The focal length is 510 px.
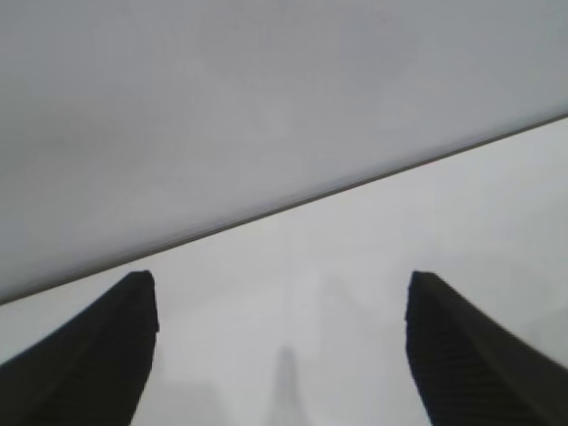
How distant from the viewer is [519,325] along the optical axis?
0.33 m

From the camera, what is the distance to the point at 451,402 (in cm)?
10.0

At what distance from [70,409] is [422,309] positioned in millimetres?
73

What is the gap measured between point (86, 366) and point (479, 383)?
0.215 ft

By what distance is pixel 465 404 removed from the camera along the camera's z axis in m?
0.09

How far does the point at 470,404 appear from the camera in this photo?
0.09 metres

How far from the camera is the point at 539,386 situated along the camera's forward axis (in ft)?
0.25

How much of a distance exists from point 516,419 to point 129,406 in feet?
0.24

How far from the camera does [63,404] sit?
0.08 metres

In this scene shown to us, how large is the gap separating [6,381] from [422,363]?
0.270 ft

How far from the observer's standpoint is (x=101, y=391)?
0.09 metres

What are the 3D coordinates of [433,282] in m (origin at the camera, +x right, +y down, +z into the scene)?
(0.033, 0.016, 0.114)

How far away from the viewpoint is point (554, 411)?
0.227ft

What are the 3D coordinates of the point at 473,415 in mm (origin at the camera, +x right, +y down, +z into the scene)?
(33, 35, 91)

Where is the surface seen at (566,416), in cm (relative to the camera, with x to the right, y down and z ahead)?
(3.7, 2.7, 6.8)

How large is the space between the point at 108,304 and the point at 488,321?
74mm

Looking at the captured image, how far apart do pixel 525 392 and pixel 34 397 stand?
69 mm

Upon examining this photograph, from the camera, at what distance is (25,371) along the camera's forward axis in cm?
7.9
